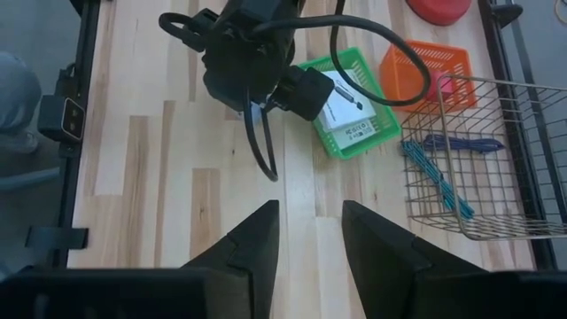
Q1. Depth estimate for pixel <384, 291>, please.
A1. Approximately 7.2 cm.

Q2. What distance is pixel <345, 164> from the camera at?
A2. I'd say 45.8 cm.

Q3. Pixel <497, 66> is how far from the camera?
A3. 57.3 cm from the camera.

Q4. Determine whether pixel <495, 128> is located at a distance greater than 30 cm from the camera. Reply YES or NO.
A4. YES

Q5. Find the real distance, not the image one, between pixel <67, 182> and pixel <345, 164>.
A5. 38.6 cm or so.

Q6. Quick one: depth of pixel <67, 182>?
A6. Close to 36.3 cm.

